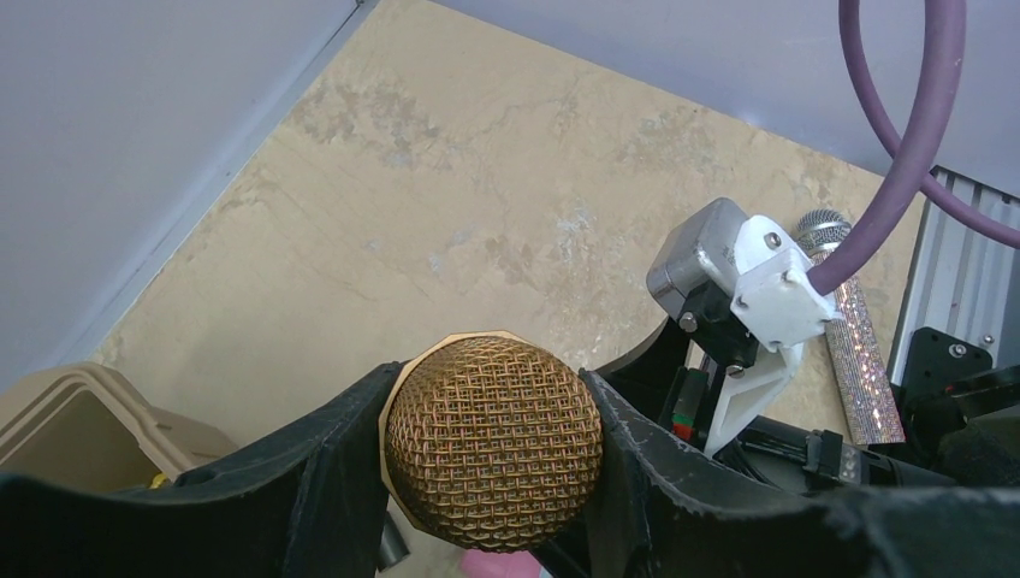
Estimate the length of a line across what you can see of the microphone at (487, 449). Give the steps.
True size ≈ 4.4 cm
Edge pixels: (443, 538), (538, 348)
Size in pixels = √((538 - 443)² + (538 - 348)²) = 212 px
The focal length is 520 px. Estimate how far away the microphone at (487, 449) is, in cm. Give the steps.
Distance from the camera = focal length × true size / size in pixels = 520 × 4.4 / 212 = 10.8 cm
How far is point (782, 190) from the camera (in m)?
0.577
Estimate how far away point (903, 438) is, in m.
0.458
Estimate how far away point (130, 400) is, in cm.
31.2
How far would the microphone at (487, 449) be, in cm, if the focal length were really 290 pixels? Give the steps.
Distance from the camera = focal length × true size / size in pixels = 290 × 4.4 / 212 = 6.0 cm
